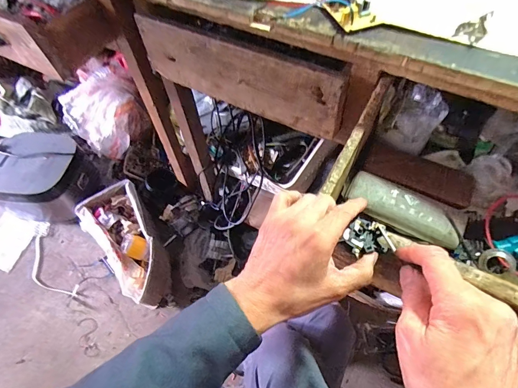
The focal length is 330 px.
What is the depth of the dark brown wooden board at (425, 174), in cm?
46.0
